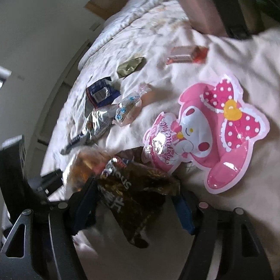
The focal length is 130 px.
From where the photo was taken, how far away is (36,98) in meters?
0.878

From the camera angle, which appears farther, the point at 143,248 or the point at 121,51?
the point at 121,51

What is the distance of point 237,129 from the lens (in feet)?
0.262

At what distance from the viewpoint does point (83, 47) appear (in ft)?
4.537

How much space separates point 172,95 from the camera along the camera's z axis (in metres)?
0.141

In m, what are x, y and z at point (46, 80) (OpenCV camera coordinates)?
(-0.897, -0.589, 0.963)

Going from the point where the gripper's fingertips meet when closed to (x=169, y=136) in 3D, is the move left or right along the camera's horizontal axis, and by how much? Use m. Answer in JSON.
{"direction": "right", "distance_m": 0.031}

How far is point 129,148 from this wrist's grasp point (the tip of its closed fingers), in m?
0.040

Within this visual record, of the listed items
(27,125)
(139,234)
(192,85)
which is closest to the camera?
(139,234)

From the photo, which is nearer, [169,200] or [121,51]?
[169,200]

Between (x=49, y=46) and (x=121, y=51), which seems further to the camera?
(x=49, y=46)

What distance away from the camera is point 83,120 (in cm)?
27.4

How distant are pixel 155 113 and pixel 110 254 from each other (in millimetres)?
178

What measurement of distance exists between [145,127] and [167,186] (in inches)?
3.01

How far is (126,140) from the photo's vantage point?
0.521ft

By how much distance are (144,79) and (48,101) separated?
1.189 meters

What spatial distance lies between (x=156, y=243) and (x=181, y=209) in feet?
0.161

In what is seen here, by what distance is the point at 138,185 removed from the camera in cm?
8.7

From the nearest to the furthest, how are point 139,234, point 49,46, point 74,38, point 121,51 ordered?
1. point 139,234
2. point 121,51
3. point 49,46
4. point 74,38

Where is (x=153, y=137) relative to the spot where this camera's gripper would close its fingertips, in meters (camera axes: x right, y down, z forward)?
(0.019, -0.043, 0.001)

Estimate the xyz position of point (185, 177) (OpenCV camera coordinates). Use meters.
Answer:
(0.036, 0.030, 0.099)

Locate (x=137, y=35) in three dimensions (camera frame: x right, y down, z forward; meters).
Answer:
(-0.002, -0.311, 0.306)

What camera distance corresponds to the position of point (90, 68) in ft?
1.687

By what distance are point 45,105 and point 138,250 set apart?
127.4 cm

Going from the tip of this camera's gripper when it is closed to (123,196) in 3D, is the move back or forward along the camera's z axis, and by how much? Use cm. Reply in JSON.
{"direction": "back", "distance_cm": 3.9}

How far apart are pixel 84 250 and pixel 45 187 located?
0.398 ft

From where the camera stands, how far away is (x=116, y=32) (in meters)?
0.525
